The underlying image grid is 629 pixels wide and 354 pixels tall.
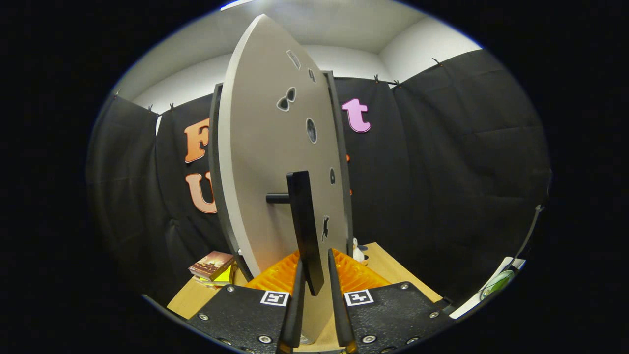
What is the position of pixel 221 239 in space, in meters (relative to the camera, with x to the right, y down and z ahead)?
(-0.569, 0.373, 0.760)

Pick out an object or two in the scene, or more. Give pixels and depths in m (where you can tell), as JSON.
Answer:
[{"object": "wooden table", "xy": [398, 275], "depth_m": 0.531}, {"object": "little white figurine", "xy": [357, 251], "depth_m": 0.643}, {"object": "shoe cabinet door", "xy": [265, 162]}]

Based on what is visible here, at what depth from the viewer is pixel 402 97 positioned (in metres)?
0.801

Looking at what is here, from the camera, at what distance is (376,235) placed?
0.904 m

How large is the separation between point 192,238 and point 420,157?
1.504 m

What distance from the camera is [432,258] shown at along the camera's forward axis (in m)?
0.722

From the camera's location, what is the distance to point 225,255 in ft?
2.022

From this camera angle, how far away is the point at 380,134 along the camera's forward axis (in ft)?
2.789

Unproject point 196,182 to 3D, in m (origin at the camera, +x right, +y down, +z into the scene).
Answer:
(-0.711, -0.008, 0.732)

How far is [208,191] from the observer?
744 millimetres

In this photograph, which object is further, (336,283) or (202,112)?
(202,112)

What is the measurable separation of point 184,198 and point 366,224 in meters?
1.129

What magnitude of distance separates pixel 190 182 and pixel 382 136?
1.174m

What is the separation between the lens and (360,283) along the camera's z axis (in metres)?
0.081

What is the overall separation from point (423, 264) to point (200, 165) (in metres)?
1.571

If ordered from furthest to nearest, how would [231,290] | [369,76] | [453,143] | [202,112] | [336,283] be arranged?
[369,76]
[202,112]
[453,143]
[336,283]
[231,290]

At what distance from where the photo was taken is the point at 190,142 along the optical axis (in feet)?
2.355

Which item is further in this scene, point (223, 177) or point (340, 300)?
point (223, 177)
